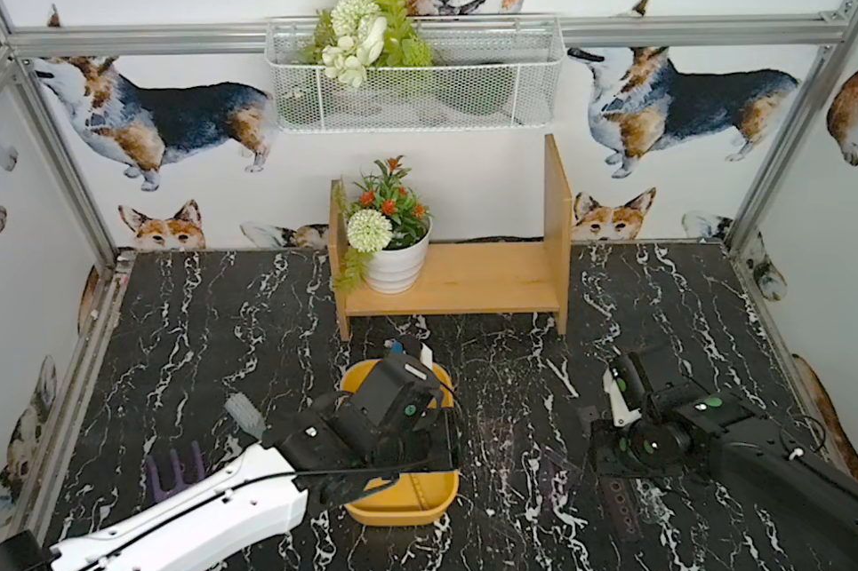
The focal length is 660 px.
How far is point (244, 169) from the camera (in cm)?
114.2
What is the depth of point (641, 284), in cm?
118.5
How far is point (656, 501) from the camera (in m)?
0.927
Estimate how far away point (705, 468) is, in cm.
61.3
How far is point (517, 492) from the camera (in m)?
0.935
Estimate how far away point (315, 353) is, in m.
1.097
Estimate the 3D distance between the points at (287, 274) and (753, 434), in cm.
82.0
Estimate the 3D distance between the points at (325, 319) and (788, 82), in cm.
82.5
